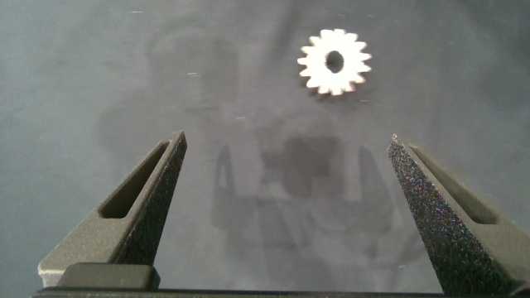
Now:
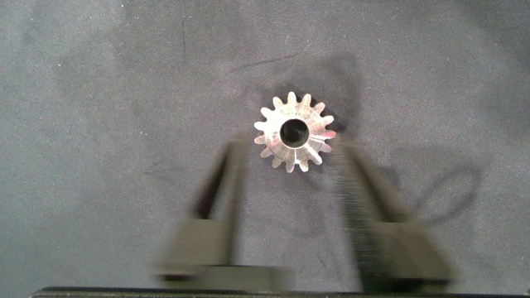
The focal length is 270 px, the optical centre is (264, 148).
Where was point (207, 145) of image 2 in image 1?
[246, 87]
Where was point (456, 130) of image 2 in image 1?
[455, 100]
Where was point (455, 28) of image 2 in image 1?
[457, 20]
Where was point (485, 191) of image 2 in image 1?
[479, 158]
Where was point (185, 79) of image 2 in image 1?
[239, 31]
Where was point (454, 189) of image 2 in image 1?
[452, 153]
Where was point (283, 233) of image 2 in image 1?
[300, 176]
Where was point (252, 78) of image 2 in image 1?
[294, 37]
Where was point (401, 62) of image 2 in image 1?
[413, 40]
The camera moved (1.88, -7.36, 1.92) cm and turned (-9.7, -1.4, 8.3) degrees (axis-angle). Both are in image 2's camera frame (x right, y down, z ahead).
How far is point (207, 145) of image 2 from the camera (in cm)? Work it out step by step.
In image 1: (246, 87)
Lens distortion: small
Without the rotation = (246, 87) rotated by (9.7, 1.4, -8.3) degrees = (239, 40)
Parallax in y = 40 - 145 = -105 px
Pixels from centre = 40 - 148 = -108 px
Depth = (focal length * move down - pixels from centre * move ahead) / parallax = (270 * (-7.36) - (-108) * 1.92) / (-105) = (-1987.2 - (-207.36)) / (-105) = -1779.84 / (-105) = 17.0 cm
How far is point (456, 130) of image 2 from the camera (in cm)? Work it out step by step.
In image 1: (455, 100)
Lens distortion: small
Without the rotation = (455, 100) rotated by (9.7, 1.4, -8.3) degrees = (463, 19)
Parallax in y = 19 - 130 = -111 px
Pixels from centre = 19 - 148 = -129 px
Depth = (focal length * move down - pixels from centre * move ahead) / parallax = (270 * (-7.36) - (-129) * 1.92) / (-111) = (-1987.2 - (-247.68)) / (-111) = -1739.52 / (-111) = 15.7 cm
